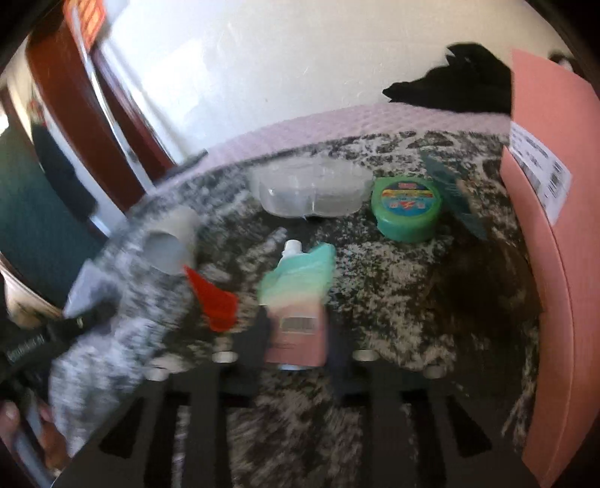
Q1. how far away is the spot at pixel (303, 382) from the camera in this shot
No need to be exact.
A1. Approx. 114mm.

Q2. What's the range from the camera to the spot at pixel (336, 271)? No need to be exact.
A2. Approx. 151mm.

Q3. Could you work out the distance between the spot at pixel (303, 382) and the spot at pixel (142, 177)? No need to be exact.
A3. Approx. 909mm.

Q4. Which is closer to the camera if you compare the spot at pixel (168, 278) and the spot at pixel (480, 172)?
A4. The spot at pixel (480, 172).

